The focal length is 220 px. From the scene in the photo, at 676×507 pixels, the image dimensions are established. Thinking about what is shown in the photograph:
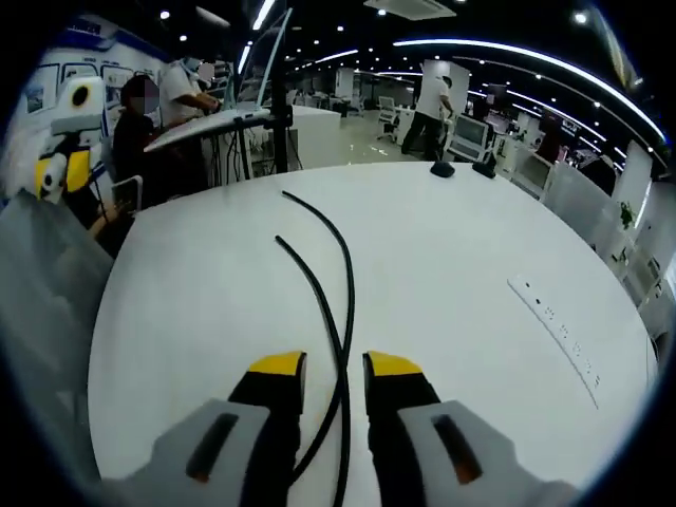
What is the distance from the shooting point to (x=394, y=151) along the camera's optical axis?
347.5cm

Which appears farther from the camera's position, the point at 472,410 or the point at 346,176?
the point at 346,176

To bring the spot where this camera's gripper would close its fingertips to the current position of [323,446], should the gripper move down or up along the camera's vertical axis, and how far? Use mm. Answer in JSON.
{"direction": "down", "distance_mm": 82}

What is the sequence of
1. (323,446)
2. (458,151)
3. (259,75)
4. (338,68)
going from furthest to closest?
(338,68), (458,151), (259,75), (323,446)

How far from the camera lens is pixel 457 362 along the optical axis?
6.81 inches

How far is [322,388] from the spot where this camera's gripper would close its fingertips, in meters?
0.061

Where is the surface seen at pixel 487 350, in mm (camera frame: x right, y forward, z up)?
(158, 180, -101)

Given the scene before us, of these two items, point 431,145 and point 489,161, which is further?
point 431,145

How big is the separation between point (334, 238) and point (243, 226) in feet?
0.469

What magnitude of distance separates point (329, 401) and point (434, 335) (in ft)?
0.396

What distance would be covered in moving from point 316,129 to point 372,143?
103.11 inches

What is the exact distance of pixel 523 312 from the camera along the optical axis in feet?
0.698

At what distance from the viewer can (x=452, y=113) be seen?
7.704 feet

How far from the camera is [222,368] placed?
0.162 meters

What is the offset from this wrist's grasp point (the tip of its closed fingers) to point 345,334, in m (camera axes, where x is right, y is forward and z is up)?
(0.004, 0.070, -0.011)

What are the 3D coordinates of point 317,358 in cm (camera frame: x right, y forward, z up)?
(-1.7, 18.0, -9.1)

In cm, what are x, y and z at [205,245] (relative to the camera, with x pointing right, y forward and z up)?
(-19.3, 28.6, 1.3)

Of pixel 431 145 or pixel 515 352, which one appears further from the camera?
pixel 431 145

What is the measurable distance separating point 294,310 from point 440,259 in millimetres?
205

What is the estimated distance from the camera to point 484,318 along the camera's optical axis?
211 mm

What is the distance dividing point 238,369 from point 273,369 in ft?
0.349

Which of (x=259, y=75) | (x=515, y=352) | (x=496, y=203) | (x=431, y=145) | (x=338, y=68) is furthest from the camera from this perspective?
(x=338, y=68)

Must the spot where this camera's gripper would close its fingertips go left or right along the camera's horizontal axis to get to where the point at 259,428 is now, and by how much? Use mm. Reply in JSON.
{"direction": "left", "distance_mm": 28}

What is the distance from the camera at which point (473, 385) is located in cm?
15.3

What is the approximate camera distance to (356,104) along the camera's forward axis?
5008mm

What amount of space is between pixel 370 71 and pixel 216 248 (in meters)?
6.461

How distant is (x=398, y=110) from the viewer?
3424 millimetres
